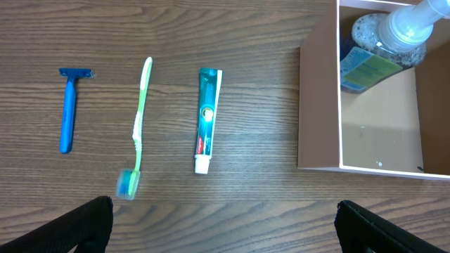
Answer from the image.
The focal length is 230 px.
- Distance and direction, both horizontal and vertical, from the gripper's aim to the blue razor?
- 20.1 centimeters to the left; 0.3 centimeters up
